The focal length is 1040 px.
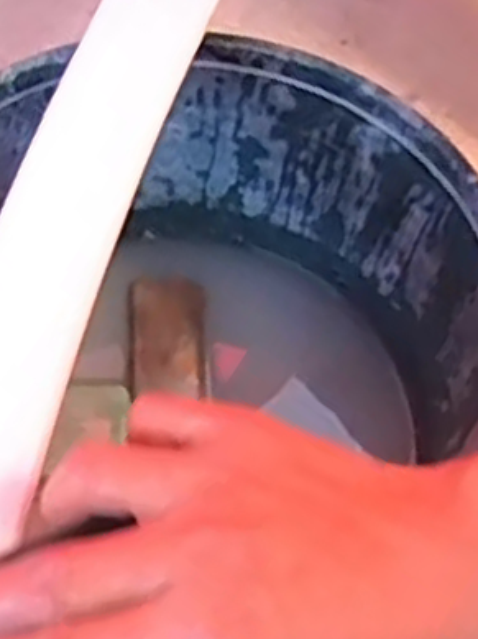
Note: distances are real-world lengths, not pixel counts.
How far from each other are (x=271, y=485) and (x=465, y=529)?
0.056 meters

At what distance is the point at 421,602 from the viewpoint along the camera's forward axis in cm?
29.5

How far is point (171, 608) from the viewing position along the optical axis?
11.05 inches

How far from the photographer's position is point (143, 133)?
0.427 metres

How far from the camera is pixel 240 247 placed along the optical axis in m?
0.648

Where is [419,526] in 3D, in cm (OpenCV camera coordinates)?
(5.1, 6.0, 30.5)

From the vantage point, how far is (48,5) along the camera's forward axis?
0.958 m

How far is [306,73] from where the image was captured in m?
0.521

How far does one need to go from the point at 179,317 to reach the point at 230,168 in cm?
9.3

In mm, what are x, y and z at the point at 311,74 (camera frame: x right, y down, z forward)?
(34, -119, 520)

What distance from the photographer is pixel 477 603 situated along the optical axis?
0.298 m

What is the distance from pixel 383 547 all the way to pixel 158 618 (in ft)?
0.223

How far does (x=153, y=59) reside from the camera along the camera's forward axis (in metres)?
0.439

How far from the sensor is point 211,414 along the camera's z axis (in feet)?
1.054

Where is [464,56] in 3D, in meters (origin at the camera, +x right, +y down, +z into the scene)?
(0.193, -0.228, 0.948)

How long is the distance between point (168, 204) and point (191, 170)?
0.033 m

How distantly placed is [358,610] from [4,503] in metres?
0.119
